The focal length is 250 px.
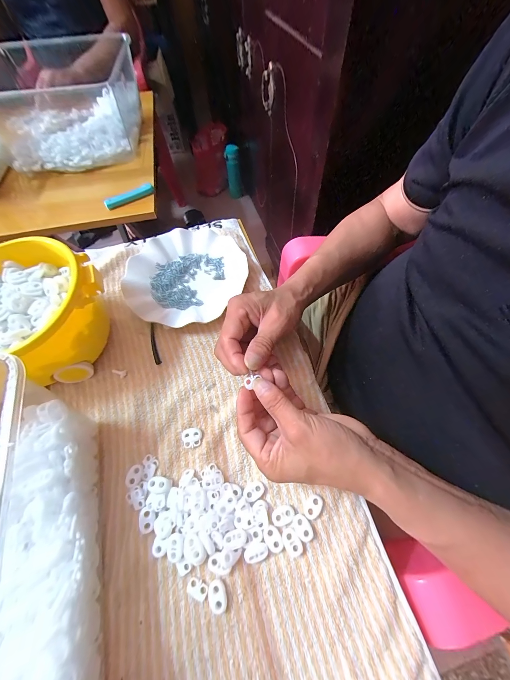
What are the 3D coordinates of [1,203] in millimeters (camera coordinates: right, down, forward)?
(-506, -272, 502)

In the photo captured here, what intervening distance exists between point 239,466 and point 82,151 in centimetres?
69.8

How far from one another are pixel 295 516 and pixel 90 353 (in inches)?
11.50

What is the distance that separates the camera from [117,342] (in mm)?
351

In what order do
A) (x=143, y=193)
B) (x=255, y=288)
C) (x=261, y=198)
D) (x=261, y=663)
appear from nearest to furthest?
(x=261, y=663) < (x=255, y=288) < (x=143, y=193) < (x=261, y=198)

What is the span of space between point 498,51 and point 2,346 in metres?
0.51

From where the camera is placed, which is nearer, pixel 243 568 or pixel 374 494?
pixel 374 494

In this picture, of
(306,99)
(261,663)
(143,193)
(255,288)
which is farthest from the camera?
(306,99)

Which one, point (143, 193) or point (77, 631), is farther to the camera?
point (143, 193)

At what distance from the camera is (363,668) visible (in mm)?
201

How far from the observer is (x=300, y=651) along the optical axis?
0.21m

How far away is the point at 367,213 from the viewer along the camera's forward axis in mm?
366

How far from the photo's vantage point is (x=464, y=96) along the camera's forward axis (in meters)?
0.21

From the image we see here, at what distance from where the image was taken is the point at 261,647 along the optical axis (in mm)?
209

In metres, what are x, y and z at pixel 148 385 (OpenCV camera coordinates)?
(-0.134, 0.057, 0.316)

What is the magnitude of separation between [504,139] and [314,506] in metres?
0.34

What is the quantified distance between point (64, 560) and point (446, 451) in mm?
346

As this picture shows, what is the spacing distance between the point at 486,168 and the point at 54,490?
0.43 m

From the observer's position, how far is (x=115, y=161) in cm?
55.6

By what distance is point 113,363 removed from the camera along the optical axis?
1.092ft

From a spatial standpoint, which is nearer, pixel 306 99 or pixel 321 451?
pixel 321 451

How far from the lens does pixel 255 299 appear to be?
0.27m

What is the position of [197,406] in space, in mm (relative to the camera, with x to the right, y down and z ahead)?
(-70, 81, 304)
